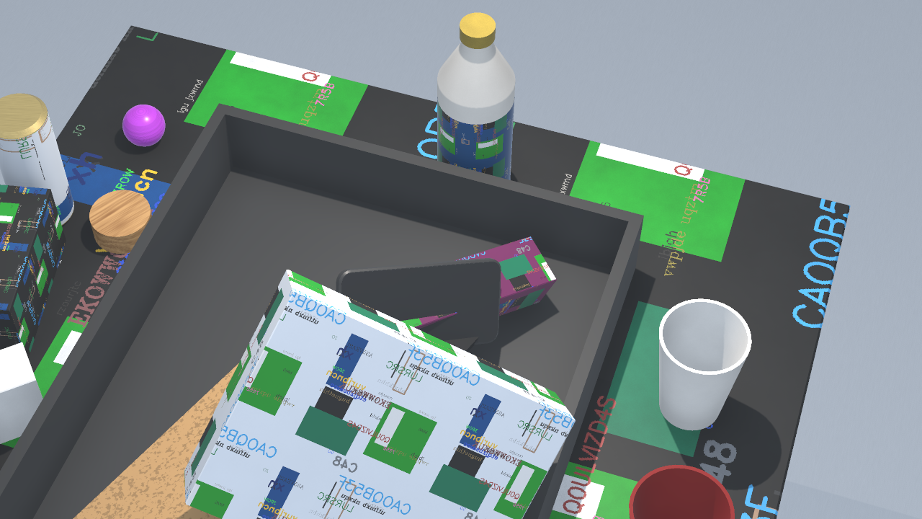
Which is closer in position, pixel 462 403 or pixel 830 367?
pixel 462 403

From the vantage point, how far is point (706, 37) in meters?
2.495

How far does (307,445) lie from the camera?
43.59 inches

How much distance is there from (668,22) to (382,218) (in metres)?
1.174

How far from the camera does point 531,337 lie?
1.382 metres

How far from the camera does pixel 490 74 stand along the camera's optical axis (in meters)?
1.342

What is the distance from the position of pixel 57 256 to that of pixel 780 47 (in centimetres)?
140.4

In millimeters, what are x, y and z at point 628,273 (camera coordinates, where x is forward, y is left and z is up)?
(1379, -145, -12)

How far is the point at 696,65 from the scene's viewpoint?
8.057 ft

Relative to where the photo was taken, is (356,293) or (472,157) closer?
(356,293)

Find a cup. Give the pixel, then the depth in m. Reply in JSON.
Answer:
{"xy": [701, 349], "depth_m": 1.326}

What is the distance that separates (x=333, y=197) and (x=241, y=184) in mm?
87

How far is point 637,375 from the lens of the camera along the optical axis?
1362mm

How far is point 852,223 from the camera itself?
2.267m

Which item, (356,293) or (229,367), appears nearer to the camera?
(356,293)

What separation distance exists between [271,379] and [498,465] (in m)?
0.176

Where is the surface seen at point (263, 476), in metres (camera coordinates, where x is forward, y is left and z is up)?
(1.107, 0.138, -0.151)

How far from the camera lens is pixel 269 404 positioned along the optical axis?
3.592 feet

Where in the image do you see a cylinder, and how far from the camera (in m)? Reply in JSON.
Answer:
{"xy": [119, 220], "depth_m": 1.430}
